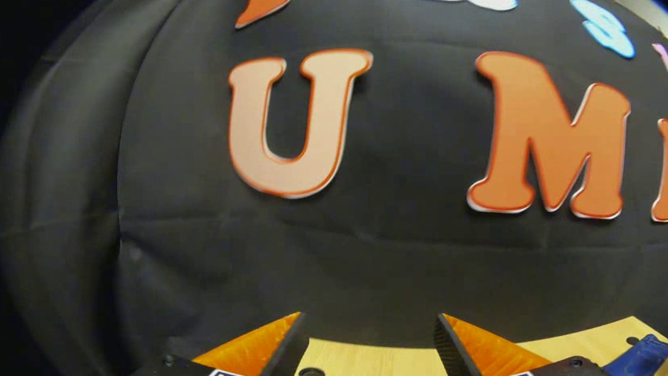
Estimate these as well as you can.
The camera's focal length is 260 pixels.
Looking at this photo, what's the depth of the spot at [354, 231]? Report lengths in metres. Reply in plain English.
Along the camera's viewing axis, the spot at [354, 231] is 0.383 metres out.
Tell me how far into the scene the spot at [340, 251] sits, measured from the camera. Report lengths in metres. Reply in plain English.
The camera sees the spot at [340, 251] at a depth of 0.393 metres.
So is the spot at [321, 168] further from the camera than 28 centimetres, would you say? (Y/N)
Y
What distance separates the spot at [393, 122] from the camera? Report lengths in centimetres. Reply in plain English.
Along the camera's viewing axis, the spot at [393, 122] is 34.2 centimetres out.
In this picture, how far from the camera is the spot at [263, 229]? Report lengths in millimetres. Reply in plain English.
The camera is separated from the spot at [263, 229] by 429 millimetres.
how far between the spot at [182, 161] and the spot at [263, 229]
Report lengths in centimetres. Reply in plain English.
The straight-line distance between the spot at [182, 161] and the spot at [263, 229] is 23.1 centimetres.
